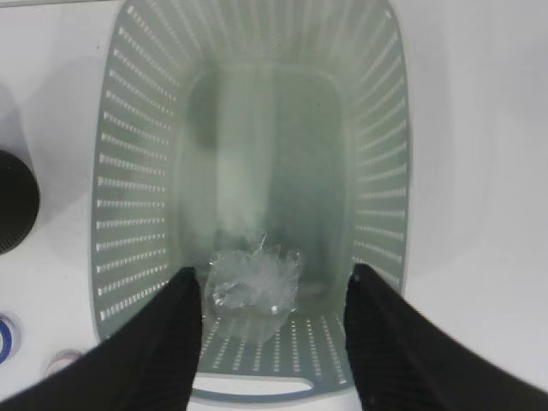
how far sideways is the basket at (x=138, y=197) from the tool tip left 7.9 cm
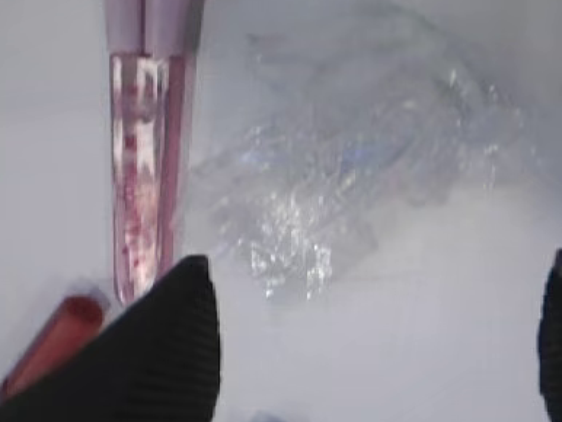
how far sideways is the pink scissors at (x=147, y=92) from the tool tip left 5.7 cm
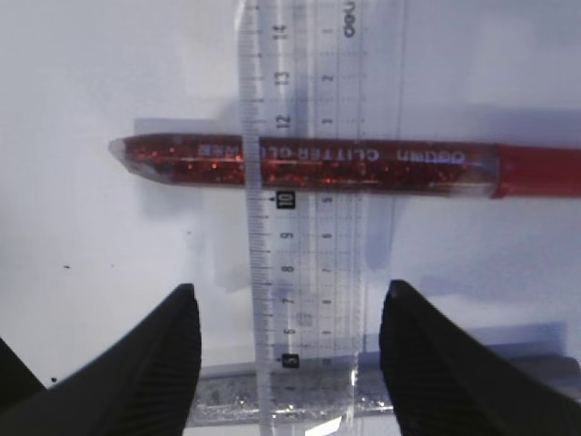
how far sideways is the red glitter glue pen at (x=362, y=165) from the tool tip right 2.0 cm
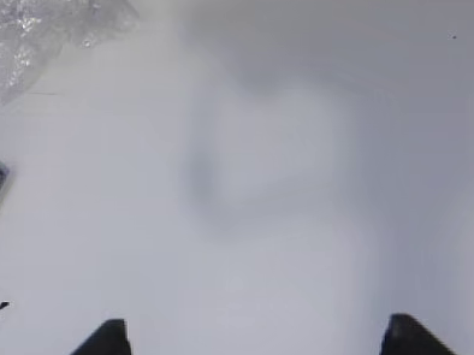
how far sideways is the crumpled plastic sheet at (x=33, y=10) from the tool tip left 11.1 cm
